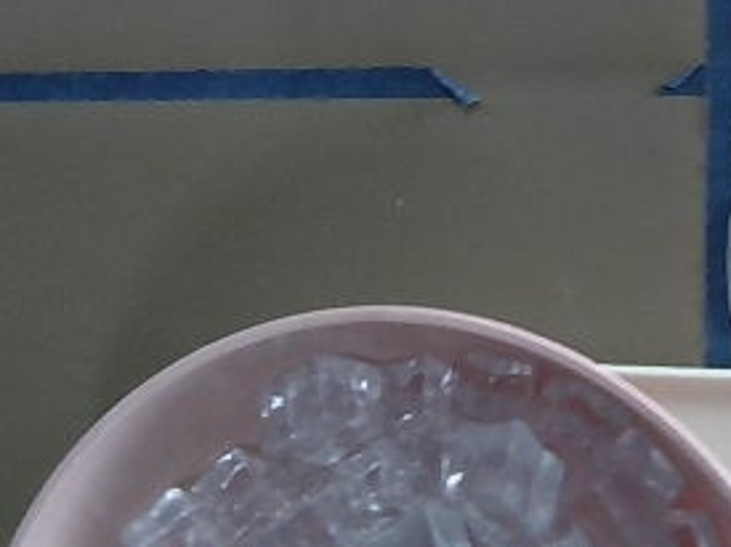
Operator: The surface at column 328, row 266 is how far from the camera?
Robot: About 39.9 centimeters.
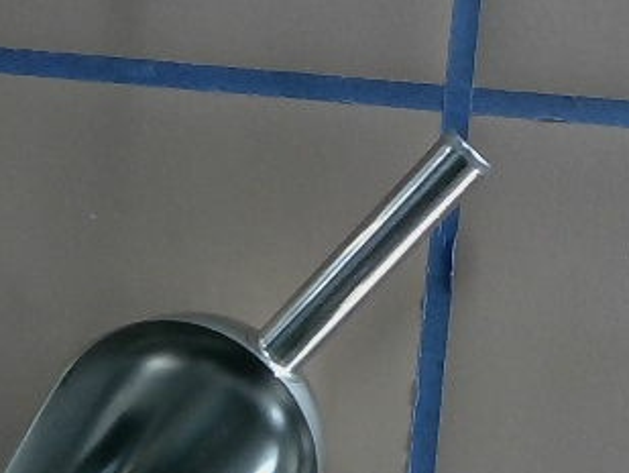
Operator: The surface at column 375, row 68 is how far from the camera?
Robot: About 35.2 centimeters.
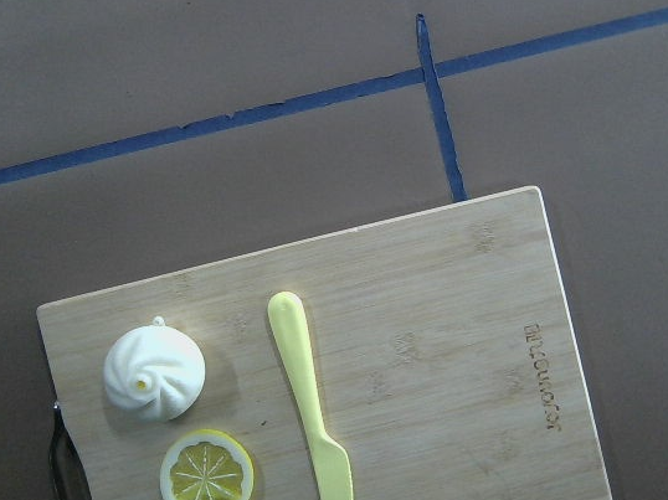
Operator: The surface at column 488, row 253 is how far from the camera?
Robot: About 36.4 centimeters.
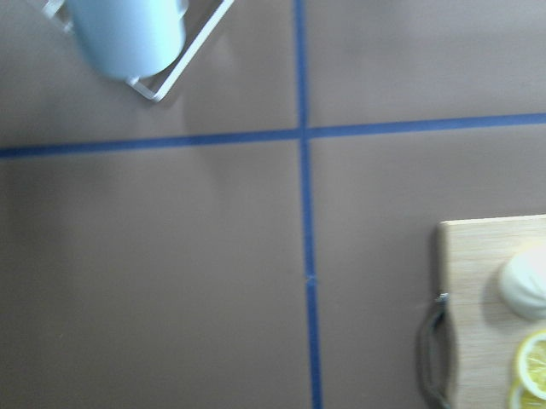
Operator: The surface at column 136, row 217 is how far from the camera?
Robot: About 36.6 centimeters.
